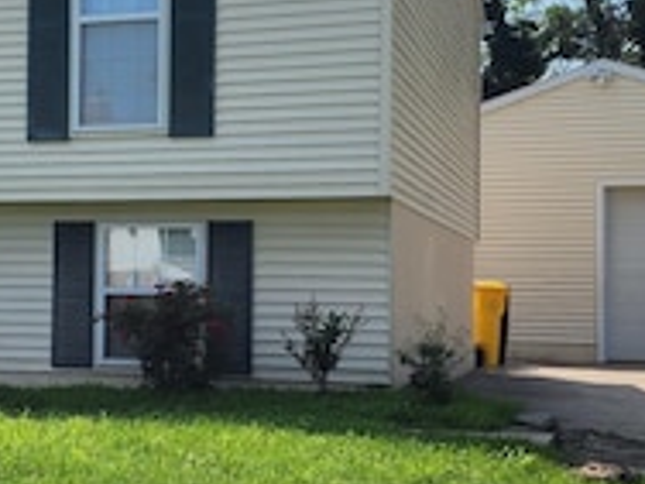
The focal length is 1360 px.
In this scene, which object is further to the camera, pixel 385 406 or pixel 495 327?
pixel 495 327

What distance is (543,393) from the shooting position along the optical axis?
12.4 metres

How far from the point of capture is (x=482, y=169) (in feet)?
62.3

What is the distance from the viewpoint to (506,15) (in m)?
34.2

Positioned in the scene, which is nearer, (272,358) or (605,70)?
(272,358)

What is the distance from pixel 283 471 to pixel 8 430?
1.74 meters

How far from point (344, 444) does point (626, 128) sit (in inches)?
470

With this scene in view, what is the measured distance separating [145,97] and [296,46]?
1286 mm

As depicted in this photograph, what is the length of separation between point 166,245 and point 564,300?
28.8 ft

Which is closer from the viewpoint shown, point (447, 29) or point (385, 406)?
point (385, 406)

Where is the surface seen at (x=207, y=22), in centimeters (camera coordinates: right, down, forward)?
(-91, -173, 1068)

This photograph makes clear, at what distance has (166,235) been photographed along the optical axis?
436 inches

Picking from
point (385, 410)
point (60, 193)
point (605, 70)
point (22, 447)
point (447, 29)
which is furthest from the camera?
point (605, 70)

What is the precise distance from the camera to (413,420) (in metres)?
8.79

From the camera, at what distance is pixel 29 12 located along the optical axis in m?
10.9

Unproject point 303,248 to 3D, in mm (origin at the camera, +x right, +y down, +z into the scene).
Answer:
(-165, 52, 10900)

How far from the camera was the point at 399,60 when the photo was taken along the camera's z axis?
435 inches

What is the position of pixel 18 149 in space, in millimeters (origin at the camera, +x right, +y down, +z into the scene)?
(-2468, -758, 10866)

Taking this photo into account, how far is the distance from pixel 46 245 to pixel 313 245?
223cm

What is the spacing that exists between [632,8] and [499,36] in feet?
9.86

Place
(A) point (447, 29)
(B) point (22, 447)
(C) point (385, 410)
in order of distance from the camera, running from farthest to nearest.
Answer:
(A) point (447, 29)
(C) point (385, 410)
(B) point (22, 447)

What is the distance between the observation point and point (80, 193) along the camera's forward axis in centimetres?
1076

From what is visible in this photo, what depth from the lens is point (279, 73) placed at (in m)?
10.6
